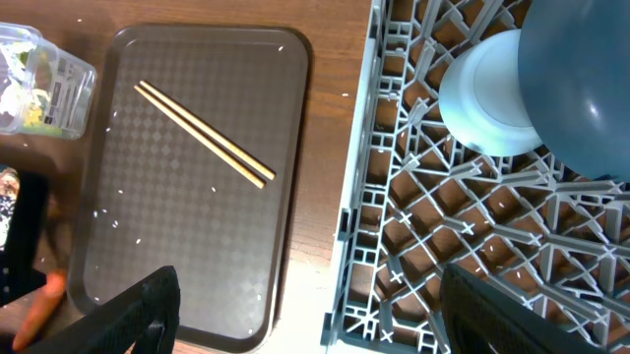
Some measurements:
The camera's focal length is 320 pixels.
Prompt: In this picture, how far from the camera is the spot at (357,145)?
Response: Somewhere near 290 mm.

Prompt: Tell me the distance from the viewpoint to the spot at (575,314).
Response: 313 mm.

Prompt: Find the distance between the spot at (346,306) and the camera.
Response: Looks like 363 mm.

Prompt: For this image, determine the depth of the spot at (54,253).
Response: 461 mm, roughly.

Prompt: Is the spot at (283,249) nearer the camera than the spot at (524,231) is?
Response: nope

